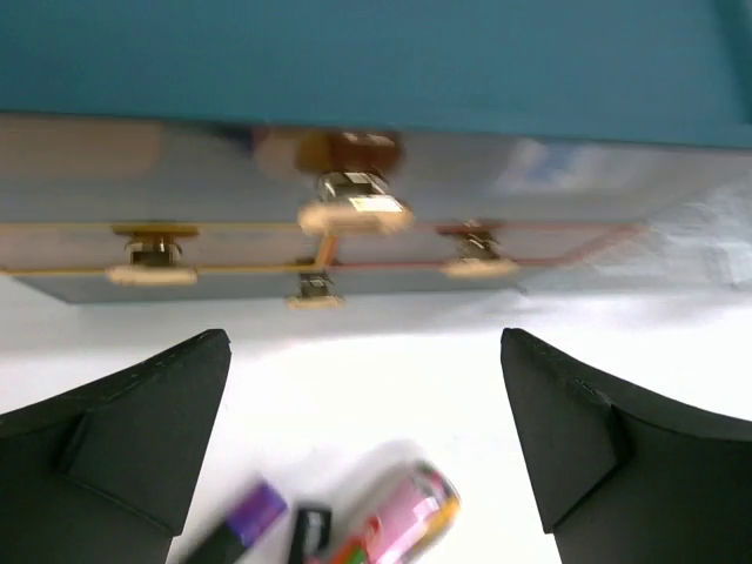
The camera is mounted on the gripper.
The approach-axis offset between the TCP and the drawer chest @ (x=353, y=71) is 6.0 cm.
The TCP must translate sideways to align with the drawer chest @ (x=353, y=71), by 0.2 cm left.
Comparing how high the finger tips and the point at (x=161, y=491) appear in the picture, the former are higher.
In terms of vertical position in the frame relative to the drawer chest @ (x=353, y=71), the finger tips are further down.
